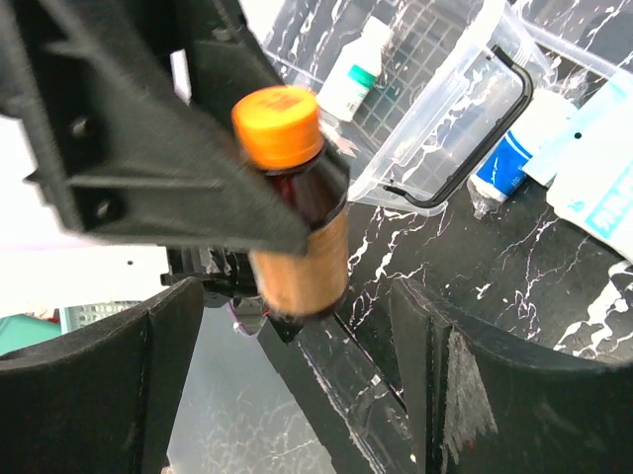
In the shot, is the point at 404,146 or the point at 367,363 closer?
the point at 404,146

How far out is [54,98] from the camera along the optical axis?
11.0cm

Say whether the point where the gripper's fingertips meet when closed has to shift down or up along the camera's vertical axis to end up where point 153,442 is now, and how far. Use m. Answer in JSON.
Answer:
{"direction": "down", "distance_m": 0.036}

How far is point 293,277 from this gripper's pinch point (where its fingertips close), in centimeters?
0.9

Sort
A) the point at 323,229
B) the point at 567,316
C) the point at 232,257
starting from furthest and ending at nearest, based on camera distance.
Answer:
the point at 232,257
the point at 567,316
the point at 323,229

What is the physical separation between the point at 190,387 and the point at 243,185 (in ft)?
2.131

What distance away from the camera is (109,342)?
0.082 meters

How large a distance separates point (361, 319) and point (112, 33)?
0.350m

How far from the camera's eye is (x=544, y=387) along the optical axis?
5.3 centimetres

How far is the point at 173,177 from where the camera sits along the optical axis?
12.5 cm

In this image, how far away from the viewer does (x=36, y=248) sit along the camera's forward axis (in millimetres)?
370

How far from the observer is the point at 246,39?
154 mm

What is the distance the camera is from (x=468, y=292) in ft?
1.074

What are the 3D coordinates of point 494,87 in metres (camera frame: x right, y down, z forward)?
(0.117, -0.101, 0.255)

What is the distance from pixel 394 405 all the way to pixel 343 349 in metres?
0.080

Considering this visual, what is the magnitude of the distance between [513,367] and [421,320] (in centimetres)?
4.6

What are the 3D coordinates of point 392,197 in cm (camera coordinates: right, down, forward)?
(5.6, -3.3, 29.0)

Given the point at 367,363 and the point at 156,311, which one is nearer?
the point at 156,311

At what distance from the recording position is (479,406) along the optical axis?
0.073 meters

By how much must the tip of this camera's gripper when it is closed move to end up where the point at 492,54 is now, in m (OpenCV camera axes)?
(0.112, -0.128, 0.080)

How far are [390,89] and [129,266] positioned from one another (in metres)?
0.328

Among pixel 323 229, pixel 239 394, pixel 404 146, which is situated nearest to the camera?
pixel 323 229

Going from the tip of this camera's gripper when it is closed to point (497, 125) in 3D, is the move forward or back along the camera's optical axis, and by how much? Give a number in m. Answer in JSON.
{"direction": "forward", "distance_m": 0.103}

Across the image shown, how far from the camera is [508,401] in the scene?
0.062 metres

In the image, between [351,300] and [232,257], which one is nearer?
[351,300]

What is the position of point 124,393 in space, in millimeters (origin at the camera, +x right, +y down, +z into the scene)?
(-42, 33, 83)
